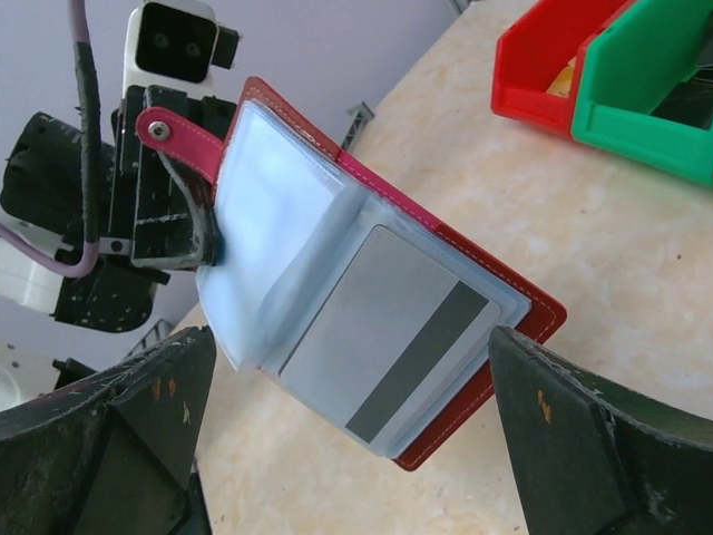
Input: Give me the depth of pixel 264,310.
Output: 7.6 in
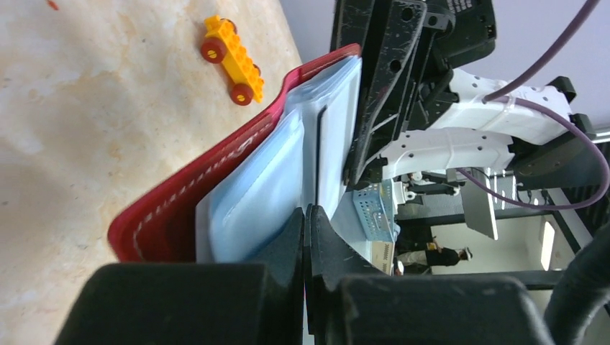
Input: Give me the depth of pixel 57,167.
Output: 7.6 in
